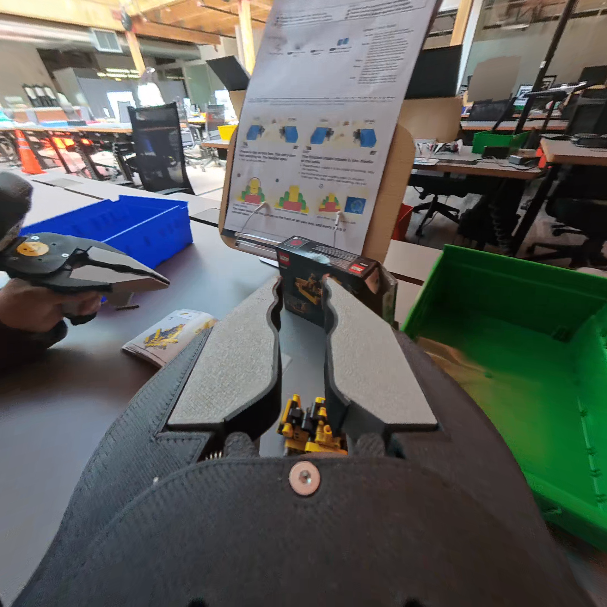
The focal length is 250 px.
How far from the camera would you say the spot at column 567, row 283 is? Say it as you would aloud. three hundred forty-one millimetres
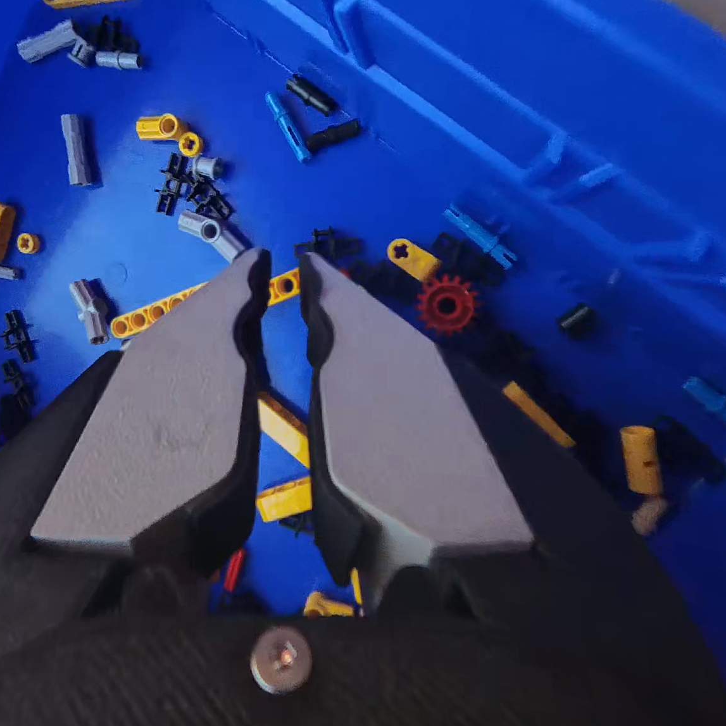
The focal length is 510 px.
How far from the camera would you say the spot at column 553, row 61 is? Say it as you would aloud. sixty millimetres
